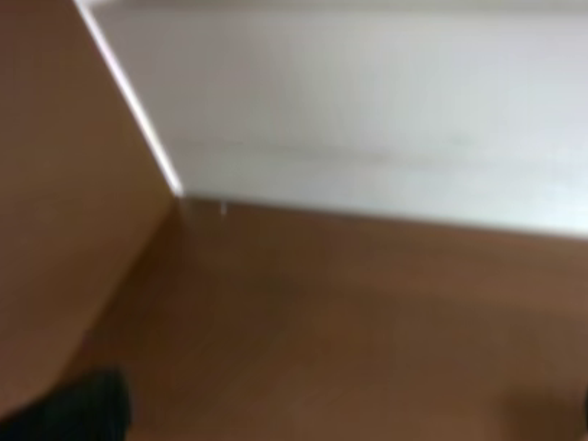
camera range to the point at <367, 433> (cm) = 56.5
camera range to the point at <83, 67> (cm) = 75.4
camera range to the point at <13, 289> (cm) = 66.0
